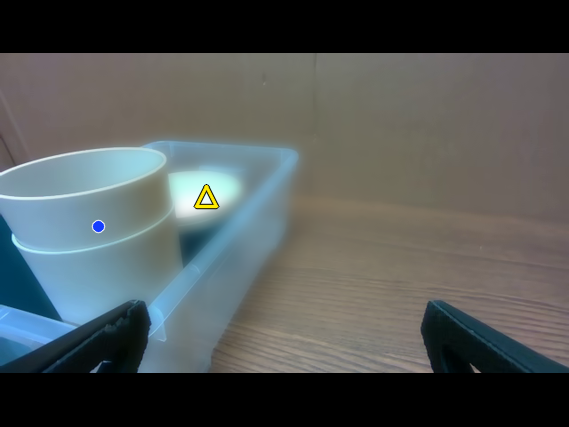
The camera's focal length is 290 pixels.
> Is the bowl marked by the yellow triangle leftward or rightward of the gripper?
Left
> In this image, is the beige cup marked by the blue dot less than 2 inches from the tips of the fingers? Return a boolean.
False
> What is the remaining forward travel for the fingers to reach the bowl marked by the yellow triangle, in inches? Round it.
14 inches
